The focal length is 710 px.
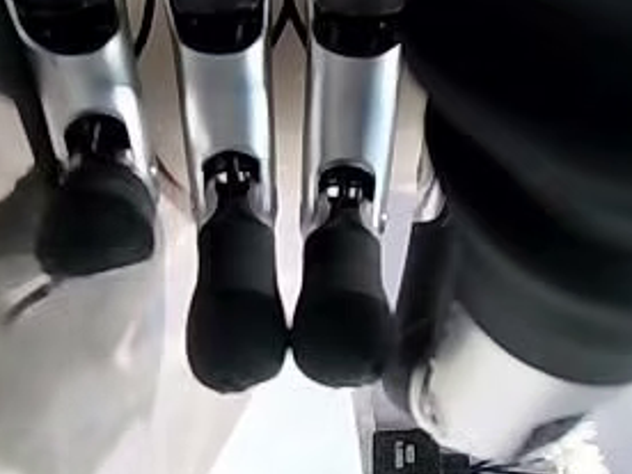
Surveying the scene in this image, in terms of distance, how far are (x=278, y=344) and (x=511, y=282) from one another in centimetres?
5.3

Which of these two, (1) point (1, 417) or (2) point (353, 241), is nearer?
(1) point (1, 417)

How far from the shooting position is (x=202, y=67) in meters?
0.119

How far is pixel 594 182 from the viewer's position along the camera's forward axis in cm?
6.6

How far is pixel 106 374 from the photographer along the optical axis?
0.131 meters

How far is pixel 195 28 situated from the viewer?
11.7 centimetres

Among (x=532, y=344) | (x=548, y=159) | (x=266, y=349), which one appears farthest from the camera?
(x=266, y=349)

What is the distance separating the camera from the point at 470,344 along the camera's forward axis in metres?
0.102

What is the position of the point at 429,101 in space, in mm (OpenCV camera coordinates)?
(13, -16, 87)

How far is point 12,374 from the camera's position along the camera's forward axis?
3.98 inches

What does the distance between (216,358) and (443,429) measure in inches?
1.63

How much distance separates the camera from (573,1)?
5.9 centimetres

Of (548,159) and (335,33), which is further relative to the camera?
(335,33)

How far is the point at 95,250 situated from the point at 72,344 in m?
0.021

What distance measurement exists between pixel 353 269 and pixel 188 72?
0.145 ft

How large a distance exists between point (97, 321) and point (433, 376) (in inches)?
2.38

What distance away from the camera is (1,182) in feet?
0.324

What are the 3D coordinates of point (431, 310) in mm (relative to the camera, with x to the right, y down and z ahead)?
(18, 12, 114)

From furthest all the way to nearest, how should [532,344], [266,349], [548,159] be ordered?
[266,349], [532,344], [548,159]

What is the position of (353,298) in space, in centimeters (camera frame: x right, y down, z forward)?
(0.7, 1.1, 12.6)

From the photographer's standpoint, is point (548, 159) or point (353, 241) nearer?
point (548, 159)

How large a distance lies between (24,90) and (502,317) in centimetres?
7.3

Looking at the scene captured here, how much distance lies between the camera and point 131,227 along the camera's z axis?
0.110 meters
